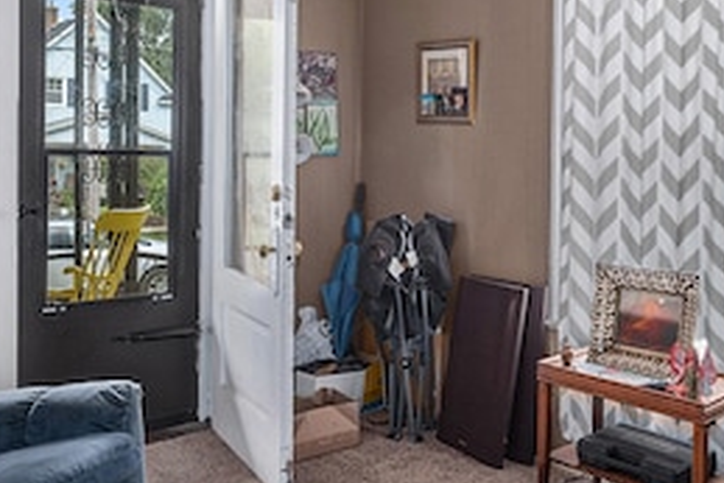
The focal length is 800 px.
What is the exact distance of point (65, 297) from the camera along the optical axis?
3742mm

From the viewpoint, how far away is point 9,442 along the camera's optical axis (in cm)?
258

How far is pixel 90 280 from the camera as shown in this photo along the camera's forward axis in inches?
149

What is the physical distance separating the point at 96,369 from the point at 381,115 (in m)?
1.84

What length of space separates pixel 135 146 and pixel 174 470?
1.44 meters

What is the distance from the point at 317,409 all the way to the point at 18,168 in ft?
5.30

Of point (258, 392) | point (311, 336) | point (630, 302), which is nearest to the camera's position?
point (630, 302)

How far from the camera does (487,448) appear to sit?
3449 mm

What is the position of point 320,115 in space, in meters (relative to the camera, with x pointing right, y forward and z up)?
(-0.20, 4.21, 0.67)

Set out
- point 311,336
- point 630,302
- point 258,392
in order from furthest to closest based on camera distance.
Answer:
1. point 311,336
2. point 258,392
3. point 630,302

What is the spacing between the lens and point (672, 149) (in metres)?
2.91

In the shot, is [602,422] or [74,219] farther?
[74,219]

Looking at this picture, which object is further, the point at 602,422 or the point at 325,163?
the point at 325,163

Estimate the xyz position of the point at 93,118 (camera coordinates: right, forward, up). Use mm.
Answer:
(-1173, 3691, 564)

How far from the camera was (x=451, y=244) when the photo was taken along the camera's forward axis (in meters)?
3.86

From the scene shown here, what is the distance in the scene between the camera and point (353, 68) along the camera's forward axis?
4337mm

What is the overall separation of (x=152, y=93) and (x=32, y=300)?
1.05m

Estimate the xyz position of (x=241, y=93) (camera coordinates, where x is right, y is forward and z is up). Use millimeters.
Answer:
(-532, 3706, 691)

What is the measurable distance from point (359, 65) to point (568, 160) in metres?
1.51

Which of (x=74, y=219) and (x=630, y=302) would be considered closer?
(x=630, y=302)

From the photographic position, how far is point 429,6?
3901 mm

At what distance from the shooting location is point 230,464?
3.57m

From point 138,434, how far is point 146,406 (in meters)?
1.39
